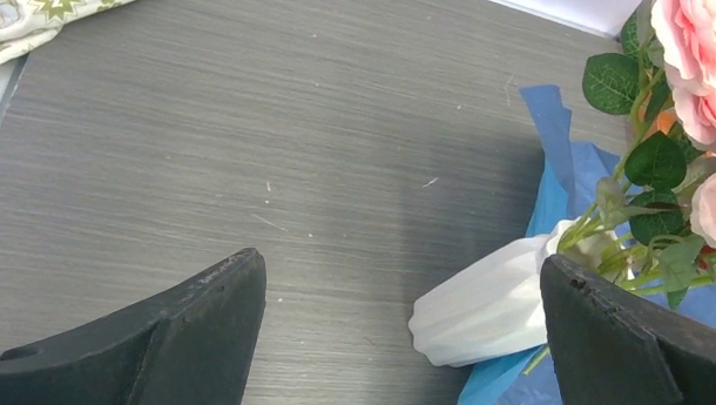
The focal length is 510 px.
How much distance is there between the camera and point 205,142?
0.539 metres

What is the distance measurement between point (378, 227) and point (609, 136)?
39.8 cm

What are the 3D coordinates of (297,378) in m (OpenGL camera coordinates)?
(-0.054, -0.162, -0.474)

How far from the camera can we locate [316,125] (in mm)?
583

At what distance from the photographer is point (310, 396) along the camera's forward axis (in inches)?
18.54

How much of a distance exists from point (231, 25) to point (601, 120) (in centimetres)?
52.5

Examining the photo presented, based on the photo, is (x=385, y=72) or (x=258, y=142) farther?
(x=385, y=72)

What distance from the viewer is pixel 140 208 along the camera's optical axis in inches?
19.58

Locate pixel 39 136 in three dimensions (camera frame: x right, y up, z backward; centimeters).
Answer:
(-29.4, 6.1, -49.8)

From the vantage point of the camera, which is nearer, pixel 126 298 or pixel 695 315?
pixel 126 298

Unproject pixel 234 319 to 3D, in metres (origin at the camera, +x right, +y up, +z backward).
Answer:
(-0.029, -0.028, -0.126)

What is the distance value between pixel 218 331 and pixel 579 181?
63.0 centimetres

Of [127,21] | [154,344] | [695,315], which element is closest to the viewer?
[154,344]

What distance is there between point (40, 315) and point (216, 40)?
1.079 ft

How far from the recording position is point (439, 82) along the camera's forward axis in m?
0.657

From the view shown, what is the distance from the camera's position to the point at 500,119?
0.662 metres

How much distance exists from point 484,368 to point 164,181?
1.177 feet

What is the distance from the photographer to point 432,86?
65.1cm

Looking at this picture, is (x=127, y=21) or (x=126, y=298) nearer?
(x=126, y=298)

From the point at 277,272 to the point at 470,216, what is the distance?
0.232m

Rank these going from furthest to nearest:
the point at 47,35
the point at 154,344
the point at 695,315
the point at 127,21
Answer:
1. the point at 695,315
2. the point at 127,21
3. the point at 47,35
4. the point at 154,344

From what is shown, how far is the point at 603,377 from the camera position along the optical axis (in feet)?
0.311

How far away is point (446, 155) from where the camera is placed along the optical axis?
0.615m
